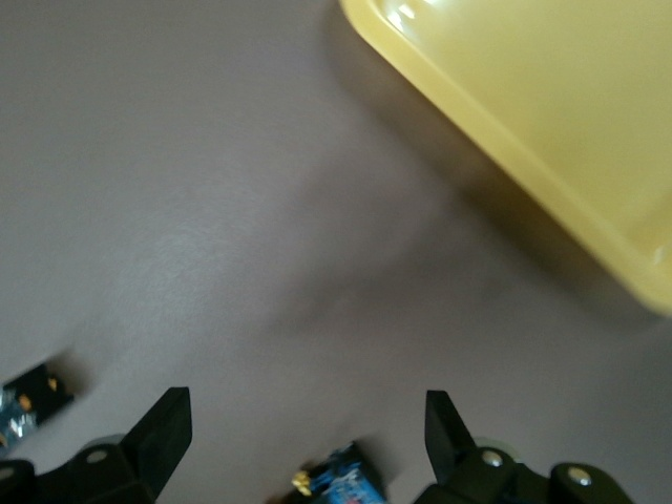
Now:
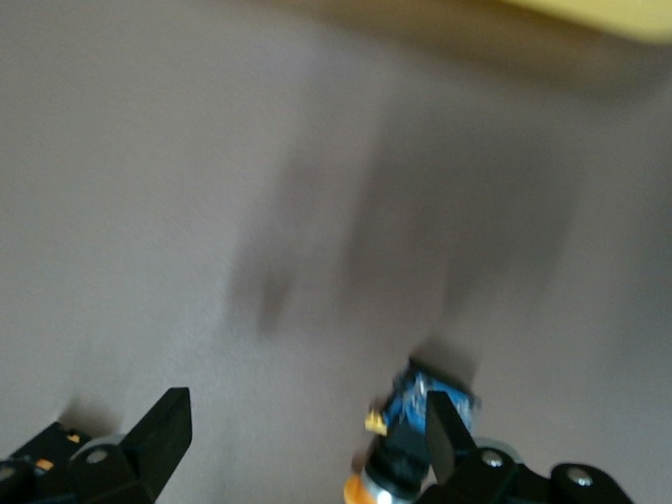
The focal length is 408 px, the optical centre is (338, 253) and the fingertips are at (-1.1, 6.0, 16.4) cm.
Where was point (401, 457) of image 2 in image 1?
out of view
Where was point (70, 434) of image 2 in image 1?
[51, 377]
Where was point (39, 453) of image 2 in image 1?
[22, 389]
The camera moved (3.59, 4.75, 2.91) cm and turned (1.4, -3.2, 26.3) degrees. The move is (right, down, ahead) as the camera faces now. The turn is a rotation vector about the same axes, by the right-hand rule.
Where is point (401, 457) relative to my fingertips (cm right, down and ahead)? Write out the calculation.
Match in image 1: out of view, so can't triangulate
Depth ≈ 18.6 cm
Right of the camera = (x - centre x) * depth / focal length = (401 - 338) * 18.6 / 408 = 2.9 cm
Down from the camera = (y - centre y) * depth / focal length = (457 - 253) * 18.6 / 408 = 9.3 cm
Offset = (right, down, depth) - fingertips = (2.9, 9.3, 18.6) - (-1.1, 6.0, 16.4) = (4.0, 3.3, 2.2) cm
Between the fingers? no
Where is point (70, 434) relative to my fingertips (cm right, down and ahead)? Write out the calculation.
Match in image 1: (51, 377)
Lens distortion: small
With the camera's turn undone = (51, 377) rotated by (-1.4, 3.2, -26.3) degrees = (164, 491)
Shift in x = 164 - 70 = 94 px
Pixels from centre = 164 - 338 = -174 px
Depth = (focal length * move right - pixels from centre * move ahead) / shift = (408 * 3.59 - (-174) * 2.91) / 94 = (1464.72 - (-506.34)) / 94 = 1971.06 / 94 = 21.0 cm
Right of the camera ≈ -14.0 cm
Down from the camera ≈ 9.4 cm
Offset = (right, down, depth) - fingertips = (-14.0, 9.4, 21.0) - (-1.1, 6.0, 16.4) = (-12.9, 3.4, 4.6) cm
Between the fingers? no
